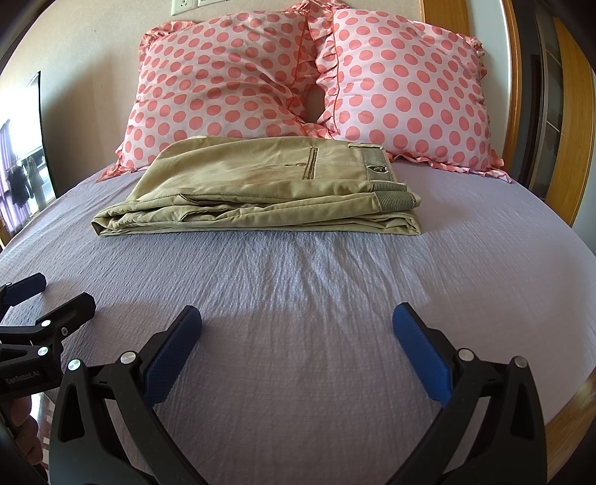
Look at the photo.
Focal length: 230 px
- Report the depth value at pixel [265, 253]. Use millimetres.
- About 157 millimetres.
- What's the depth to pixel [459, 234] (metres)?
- About 0.17 metres.
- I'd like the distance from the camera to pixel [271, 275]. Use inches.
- About 5 inches.
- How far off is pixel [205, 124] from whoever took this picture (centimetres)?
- About 35 centimetres.
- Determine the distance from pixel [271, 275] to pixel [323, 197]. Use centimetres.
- About 7 centimetres.
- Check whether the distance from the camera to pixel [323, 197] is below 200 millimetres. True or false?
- True.
